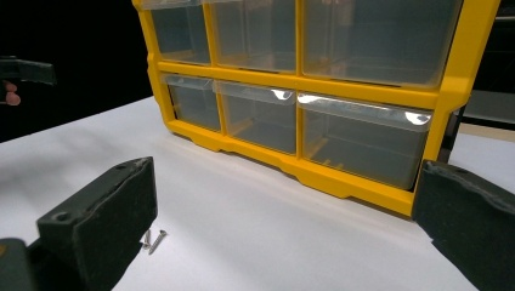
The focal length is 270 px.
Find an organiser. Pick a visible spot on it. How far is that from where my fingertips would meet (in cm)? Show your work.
Where the fingertips would meet: pixel (278, 160), depth ~ 11.2 cm
Organiser: pixel (363, 138), depth ~ 24.8 cm
Forward = object depth - fingertip depth = 24.8 - 11.2 = 13.6 cm
Right of the fingertips ~ 9.1 cm
Down from the fingertips ~ -1.3 cm
Straight-line distance = sqrt(forward**2 + right**2 + down**2) = sqrt(13.6**2 + 9.1**2 + (-1.3)**2) = 16.4 cm
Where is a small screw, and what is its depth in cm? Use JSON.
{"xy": [163, 233], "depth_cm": 25.4}
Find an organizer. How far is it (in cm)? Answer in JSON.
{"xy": [318, 86], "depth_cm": 24.3}
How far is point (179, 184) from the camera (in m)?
0.324
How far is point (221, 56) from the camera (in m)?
0.315
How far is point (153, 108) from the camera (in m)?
0.579
